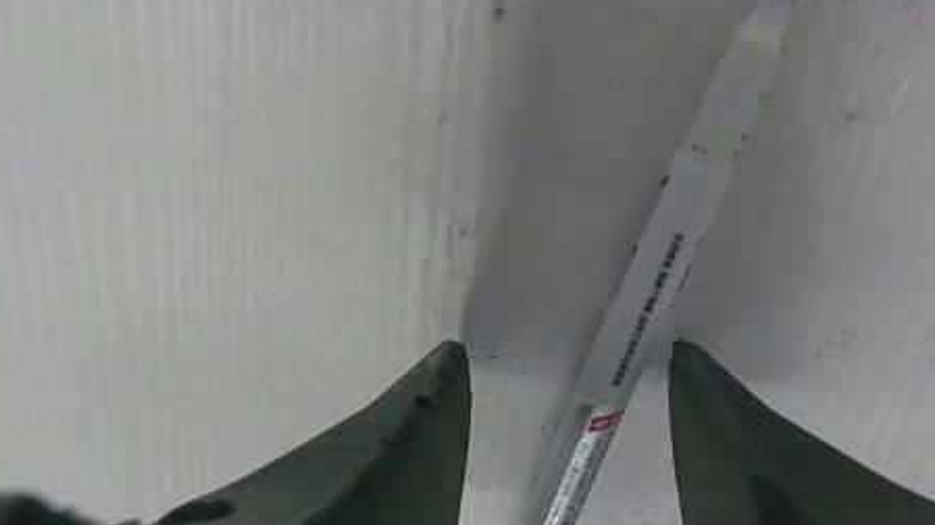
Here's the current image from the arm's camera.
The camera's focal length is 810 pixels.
Distance from the end of the fingers to the thin pen seen at (669,269), please.
a. 7.3 centimetres
b. 4.3 centimetres
c. 2.5 centimetres
d. 12.4 centimetres
=> c.
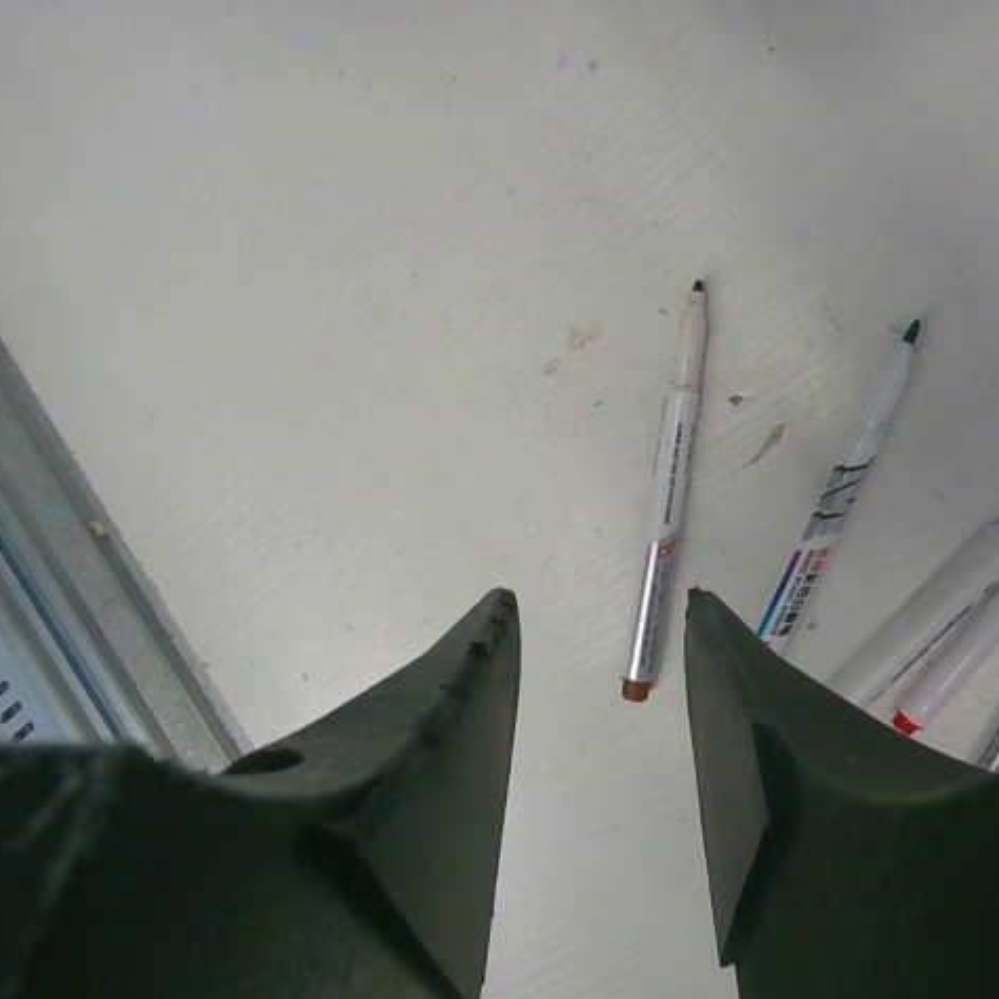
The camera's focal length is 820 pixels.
Distance from the end of the fingers to the metal frame rail seen at (30,552), please.
a. 66.7 centimetres
b. 31.6 centimetres
=> b.
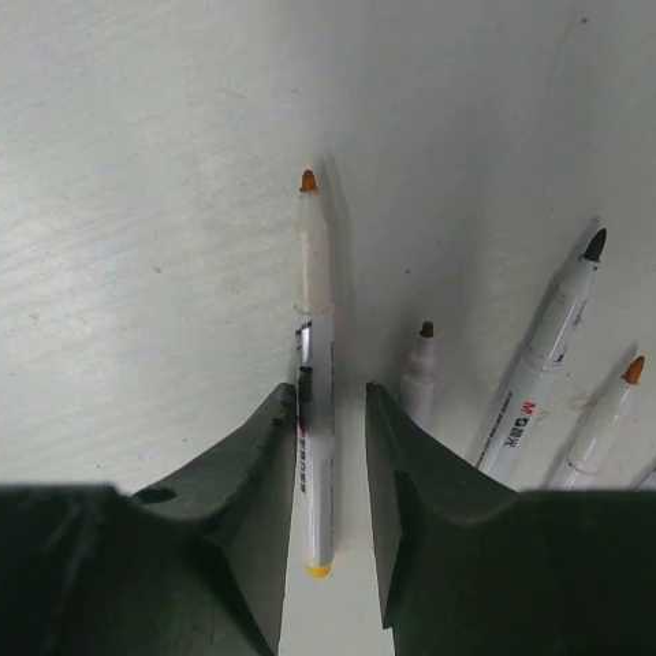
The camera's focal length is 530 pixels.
Distance from the end of the fingers to the uncapped orange-tipped pen seen at (316,275), please.
a. 2.4 centimetres
b. 3.5 centimetres
c. 5.2 centimetres
=> b.
